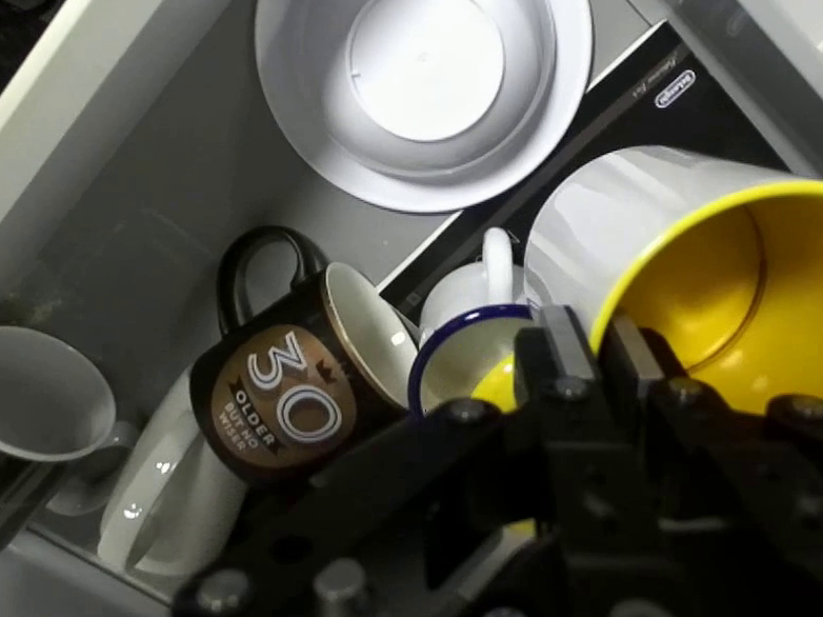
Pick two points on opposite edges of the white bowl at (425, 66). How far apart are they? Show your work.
Real size ≈ 16.5 cm
Edges: (257, 50), (589, 50)
Size in the image = 589 - 257 = 332 px
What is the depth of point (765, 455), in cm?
10.0
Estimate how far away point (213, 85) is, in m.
0.364
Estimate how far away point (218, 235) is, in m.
0.395
